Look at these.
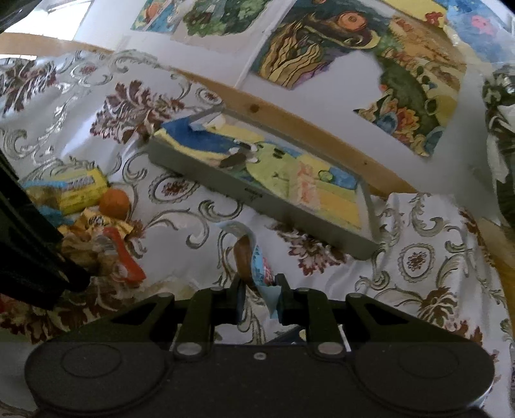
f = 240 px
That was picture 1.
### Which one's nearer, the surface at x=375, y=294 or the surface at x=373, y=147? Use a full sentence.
Out of the surface at x=375, y=294 and the surface at x=373, y=147, closest to the camera is the surface at x=375, y=294.

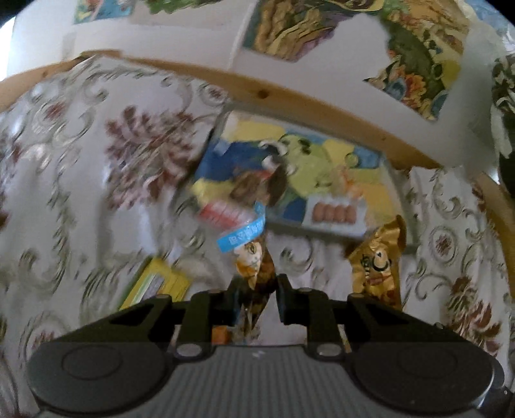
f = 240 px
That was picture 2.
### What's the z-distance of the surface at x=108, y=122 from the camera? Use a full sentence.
From the look of it, the surface at x=108, y=122 is 9.7 in from the camera.

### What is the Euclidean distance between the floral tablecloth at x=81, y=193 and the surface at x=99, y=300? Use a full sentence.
The actual distance between the floral tablecloth at x=81, y=193 and the surface at x=99, y=300 is close to 4.8 in.

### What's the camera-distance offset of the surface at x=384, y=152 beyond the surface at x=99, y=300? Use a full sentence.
Subtracting the depth of the surface at x=99, y=300 from that of the surface at x=384, y=152 gives 10.3 in.

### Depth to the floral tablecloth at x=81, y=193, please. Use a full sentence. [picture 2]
The z-distance from the camera to the floral tablecloth at x=81, y=193 is 8.4 in.

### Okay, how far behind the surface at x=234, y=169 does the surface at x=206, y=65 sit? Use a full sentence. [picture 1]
From the camera, the surface at x=206, y=65 is more distant than the surface at x=234, y=169 by 8.1 in.

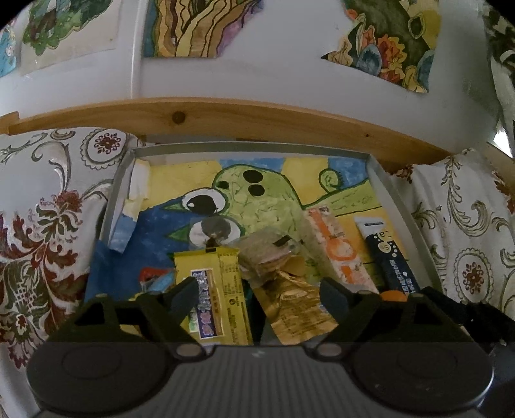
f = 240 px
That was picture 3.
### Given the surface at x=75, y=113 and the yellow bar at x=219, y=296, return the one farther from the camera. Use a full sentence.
In terms of distance to the camera, between the surface at x=75, y=113 and the yellow bar at x=219, y=296 the larger belongs to the surface at x=75, y=113.

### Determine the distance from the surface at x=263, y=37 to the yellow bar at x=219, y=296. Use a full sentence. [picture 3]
Measured in 3D, the distance from the surface at x=263, y=37 to the yellow bar at x=219, y=296 is 14.0 in.

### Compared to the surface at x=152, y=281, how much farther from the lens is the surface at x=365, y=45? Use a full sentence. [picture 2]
The surface at x=365, y=45 is farther from the camera than the surface at x=152, y=281 by 6.3 in.

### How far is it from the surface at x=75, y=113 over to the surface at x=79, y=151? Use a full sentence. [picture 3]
The segment joining the surface at x=75, y=113 and the surface at x=79, y=151 has a length of 4.4 in.

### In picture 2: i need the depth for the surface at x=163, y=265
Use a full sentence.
The distance between the lens and the surface at x=163, y=265 is 9.6 in.

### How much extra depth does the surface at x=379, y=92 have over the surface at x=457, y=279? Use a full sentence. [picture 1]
Along the depth axis, the surface at x=379, y=92 lies beyond the surface at x=457, y=279 by 10.5 in.

